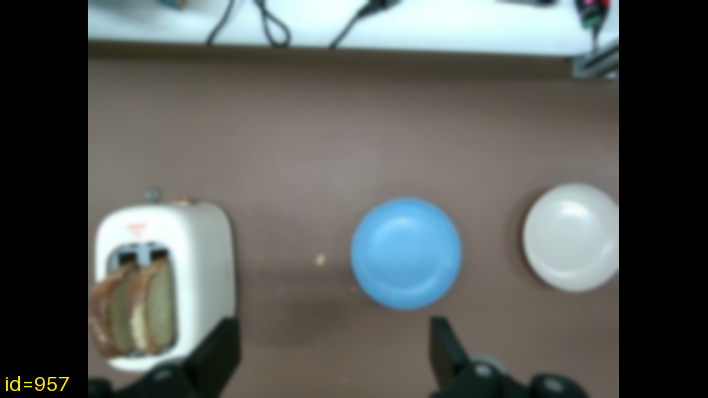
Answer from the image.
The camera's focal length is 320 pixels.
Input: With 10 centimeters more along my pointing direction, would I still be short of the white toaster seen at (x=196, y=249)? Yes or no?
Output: Yes
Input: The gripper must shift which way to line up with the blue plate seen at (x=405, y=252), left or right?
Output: To reach the blue plate seen at (x=405, y=252), the hand has to go right.
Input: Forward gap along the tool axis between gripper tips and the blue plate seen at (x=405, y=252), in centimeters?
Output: Moving straight along its axis, the tool tip reaches the level of the blue plate seen at (x=405, y=252) after 42.6 centimeters.
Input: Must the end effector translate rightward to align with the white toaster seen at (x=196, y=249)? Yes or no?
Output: No
